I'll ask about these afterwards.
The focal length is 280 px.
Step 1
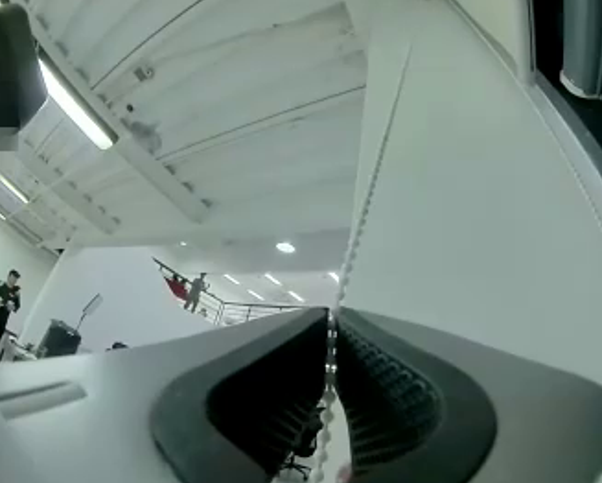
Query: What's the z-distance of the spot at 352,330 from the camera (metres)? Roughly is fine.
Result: 0.1 m
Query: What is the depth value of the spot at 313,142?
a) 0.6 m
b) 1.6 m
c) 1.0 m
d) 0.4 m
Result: b
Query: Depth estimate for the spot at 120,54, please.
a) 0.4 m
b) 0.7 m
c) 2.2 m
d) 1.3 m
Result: d
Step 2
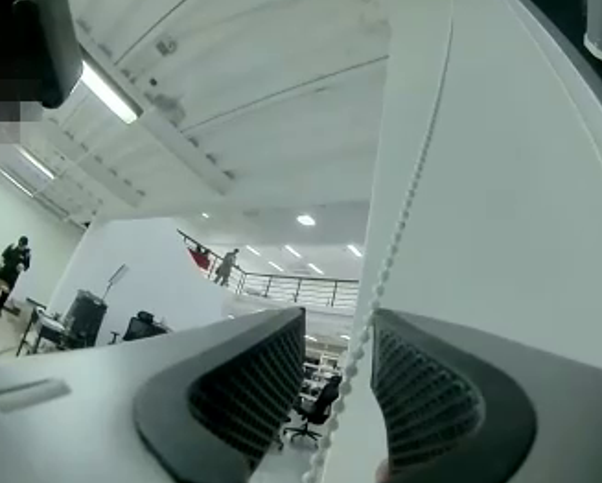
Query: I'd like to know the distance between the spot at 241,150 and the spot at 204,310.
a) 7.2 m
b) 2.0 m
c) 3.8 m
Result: c
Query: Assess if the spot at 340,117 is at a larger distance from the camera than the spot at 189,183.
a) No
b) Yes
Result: a
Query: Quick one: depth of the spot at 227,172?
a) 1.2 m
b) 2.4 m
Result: b
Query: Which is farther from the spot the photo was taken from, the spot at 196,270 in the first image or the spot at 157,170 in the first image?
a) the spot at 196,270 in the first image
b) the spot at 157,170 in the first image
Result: a
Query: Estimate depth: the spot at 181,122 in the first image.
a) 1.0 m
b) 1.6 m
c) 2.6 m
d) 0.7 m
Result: b
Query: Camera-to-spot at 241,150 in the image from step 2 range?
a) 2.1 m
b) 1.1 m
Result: a
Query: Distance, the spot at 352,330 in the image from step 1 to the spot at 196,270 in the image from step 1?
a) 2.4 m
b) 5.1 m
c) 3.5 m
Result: b
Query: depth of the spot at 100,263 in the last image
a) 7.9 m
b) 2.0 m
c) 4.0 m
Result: c
